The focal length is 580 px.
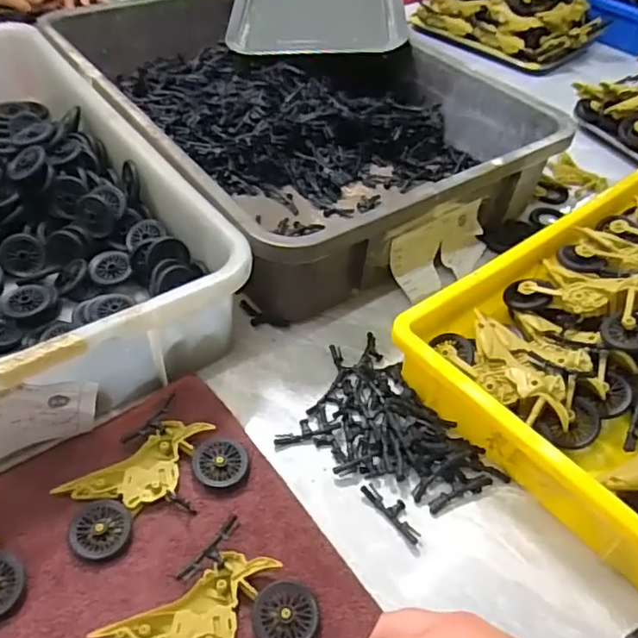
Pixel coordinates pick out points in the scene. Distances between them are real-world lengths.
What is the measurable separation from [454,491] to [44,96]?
66.8cm

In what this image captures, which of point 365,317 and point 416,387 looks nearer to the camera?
point 416,387

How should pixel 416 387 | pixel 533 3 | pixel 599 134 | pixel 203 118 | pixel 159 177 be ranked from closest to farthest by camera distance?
pixel 416 387 → pixel 159 177 → pixel 203 118 → pixel 599 134 → pixel 533 3

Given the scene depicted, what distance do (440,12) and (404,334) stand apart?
0.703 metres

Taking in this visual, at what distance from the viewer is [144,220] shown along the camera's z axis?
0.520 m

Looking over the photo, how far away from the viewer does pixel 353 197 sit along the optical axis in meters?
0.628

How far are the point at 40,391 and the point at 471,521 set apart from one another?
28.8 cm

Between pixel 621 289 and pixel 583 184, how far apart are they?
26.4 cm

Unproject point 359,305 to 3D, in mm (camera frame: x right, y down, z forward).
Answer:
(36, -12, 521)

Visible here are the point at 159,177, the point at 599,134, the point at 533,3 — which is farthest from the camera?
the point at 533,3

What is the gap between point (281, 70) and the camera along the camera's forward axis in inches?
26.10

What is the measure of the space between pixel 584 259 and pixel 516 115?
0.697ft

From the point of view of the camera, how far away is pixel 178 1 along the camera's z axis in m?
0.781

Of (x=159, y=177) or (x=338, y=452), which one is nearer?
(x=338, y=452)

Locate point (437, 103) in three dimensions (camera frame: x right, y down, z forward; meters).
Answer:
(0.136, -0.246, 0.684)

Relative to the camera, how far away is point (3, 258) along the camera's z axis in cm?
50.7

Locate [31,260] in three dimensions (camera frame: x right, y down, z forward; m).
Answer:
(-0.258, -0.052, 0.517)

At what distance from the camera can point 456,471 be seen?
0.407 m

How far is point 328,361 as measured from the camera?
18.50 inches

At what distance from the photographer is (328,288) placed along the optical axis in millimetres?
505

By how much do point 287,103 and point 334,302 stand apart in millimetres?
264

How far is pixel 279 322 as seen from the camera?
0.497 meters

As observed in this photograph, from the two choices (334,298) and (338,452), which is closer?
(338,452)
